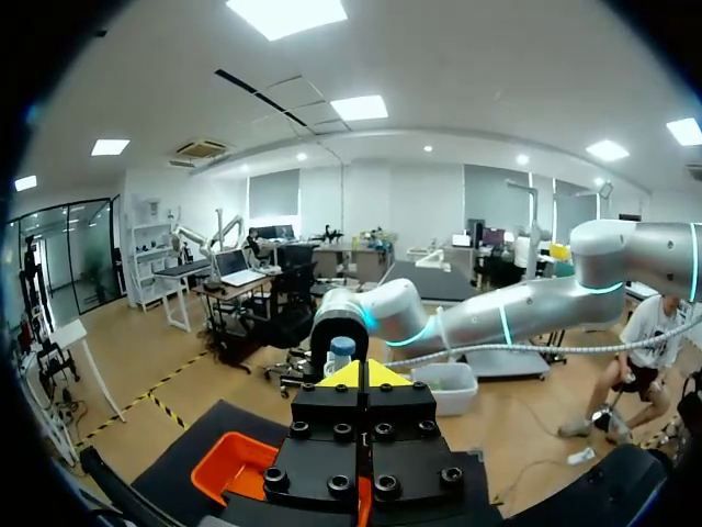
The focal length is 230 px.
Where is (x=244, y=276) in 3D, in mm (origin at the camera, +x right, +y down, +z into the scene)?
(-1064, 14, 1923)

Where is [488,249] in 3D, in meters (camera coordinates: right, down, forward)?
(2.506, -0.489, 4.099)

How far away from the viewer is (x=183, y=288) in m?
3.670

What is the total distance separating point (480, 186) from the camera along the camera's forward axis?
13.871 feet

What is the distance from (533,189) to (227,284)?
8.865 ft

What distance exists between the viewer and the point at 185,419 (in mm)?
1039

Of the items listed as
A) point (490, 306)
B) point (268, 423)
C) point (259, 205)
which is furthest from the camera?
point (259, 205)

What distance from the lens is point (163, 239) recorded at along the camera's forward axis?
3.278m

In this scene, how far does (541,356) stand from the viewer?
1.635 meters

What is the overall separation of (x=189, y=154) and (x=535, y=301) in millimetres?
4521

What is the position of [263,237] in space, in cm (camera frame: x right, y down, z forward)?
(-244.2, -92.2, 541.9)

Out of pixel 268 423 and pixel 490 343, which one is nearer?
pixel 490 343

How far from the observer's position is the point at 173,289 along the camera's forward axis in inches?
135.66

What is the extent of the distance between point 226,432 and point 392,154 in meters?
4.620

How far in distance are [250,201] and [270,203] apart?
0.681 m

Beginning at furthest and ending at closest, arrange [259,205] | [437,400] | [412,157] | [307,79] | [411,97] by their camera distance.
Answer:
[259,205]
[412,157]
[411,97]
[307,79]
[437,400]

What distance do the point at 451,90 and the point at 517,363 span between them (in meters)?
2.682

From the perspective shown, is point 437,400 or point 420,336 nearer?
point 420,336

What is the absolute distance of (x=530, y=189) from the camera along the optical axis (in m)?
1.468

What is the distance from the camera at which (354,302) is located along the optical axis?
0.434 metres

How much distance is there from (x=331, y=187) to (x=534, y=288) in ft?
16.855

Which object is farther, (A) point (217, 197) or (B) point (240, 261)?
(A) point (217, 197)

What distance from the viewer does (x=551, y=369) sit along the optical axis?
59.47 inches
